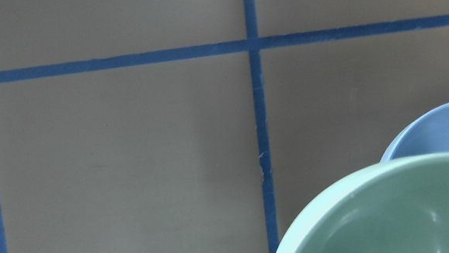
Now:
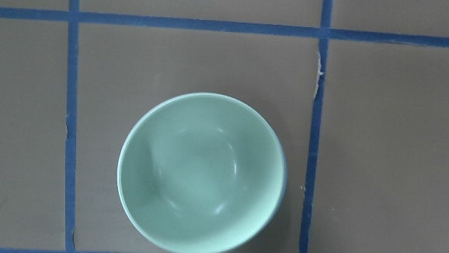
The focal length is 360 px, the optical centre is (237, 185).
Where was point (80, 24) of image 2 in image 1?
[262, 51]
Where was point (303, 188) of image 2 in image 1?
out of view
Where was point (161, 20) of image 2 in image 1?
[349, 30]
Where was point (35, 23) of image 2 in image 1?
[212, 60]
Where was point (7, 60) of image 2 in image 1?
[186, 106]
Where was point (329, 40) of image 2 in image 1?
out of view
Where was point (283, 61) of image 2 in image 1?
out of view
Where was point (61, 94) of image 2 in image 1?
[251, 132]
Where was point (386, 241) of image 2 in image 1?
out of view
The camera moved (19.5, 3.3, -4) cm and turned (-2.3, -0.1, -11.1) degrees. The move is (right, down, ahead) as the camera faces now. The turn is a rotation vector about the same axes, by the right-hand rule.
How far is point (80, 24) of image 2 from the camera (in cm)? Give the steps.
In image 1: (262, 51)
Lens distortion: small
Without the rotation = (262, 51) rotated by (2.3, 0.1, 11.1) degrees = (290, 42)
Disparity in x = 290 − 80 = 210 px
Pixels from centre = 290 − 237 = 53 px
Depth = (focal length × move right − pixels from centre × move ahead) ÷ disparity = (360 × 19.5 − 53 × (-4)) ÷ 210 = (7020 − (-212)) ÷ 210 = 7232 ÷ 210 = 34.4 cm
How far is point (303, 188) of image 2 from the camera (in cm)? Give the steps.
In image 1: out of view, so can't triangulate
Depth ≈ 36.8 cm
